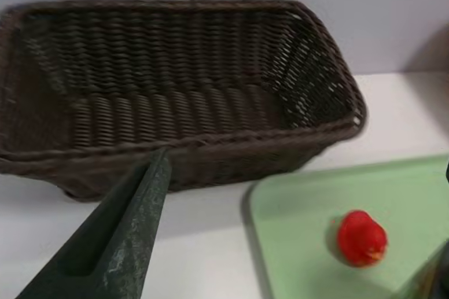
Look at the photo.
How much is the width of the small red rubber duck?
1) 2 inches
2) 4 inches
1
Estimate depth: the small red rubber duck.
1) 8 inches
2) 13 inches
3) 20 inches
2
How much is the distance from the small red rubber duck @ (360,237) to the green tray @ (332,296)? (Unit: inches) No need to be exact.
2 inches
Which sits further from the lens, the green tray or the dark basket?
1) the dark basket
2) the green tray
1
